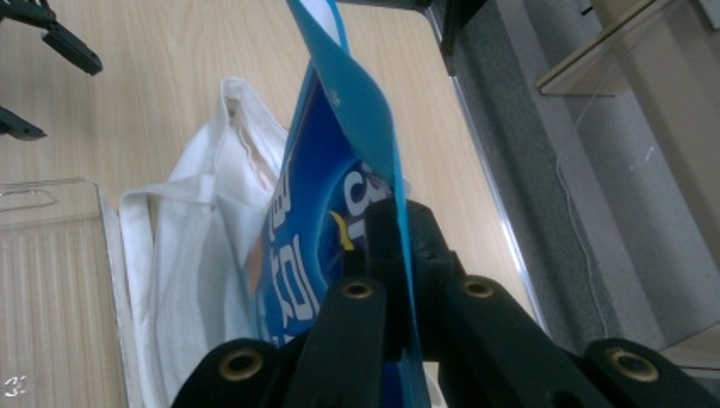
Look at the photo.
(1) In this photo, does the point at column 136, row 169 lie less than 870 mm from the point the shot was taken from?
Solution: yes
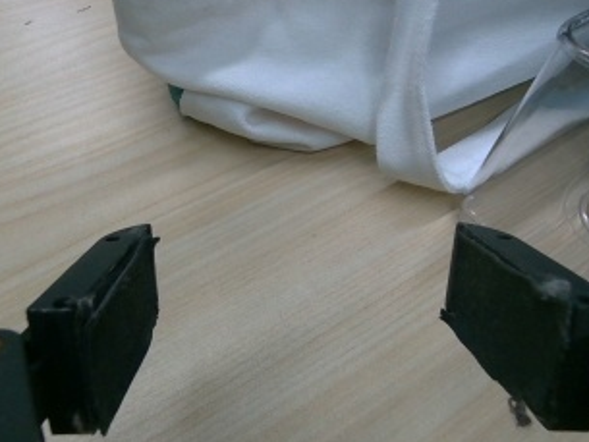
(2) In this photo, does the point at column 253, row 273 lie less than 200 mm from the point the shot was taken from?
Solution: yes
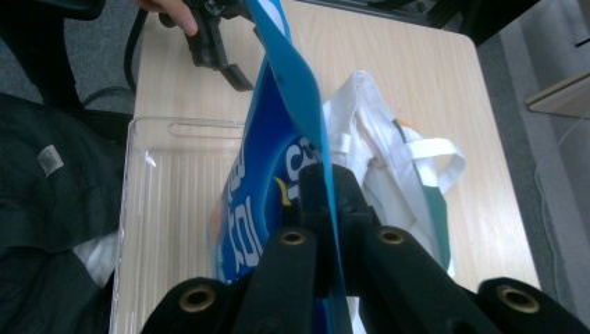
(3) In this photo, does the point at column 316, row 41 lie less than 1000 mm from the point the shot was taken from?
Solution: yes
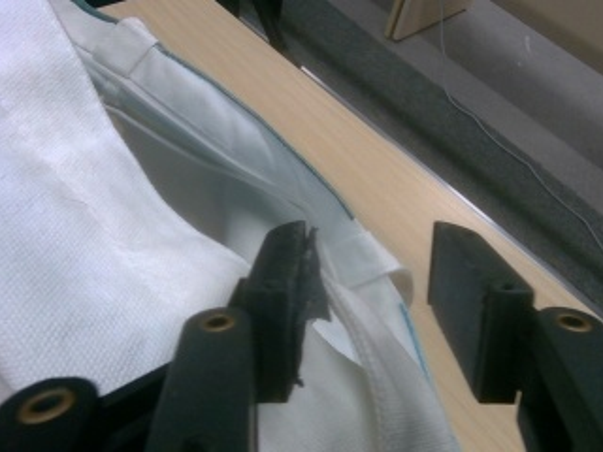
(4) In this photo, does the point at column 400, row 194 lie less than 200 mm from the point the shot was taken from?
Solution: no
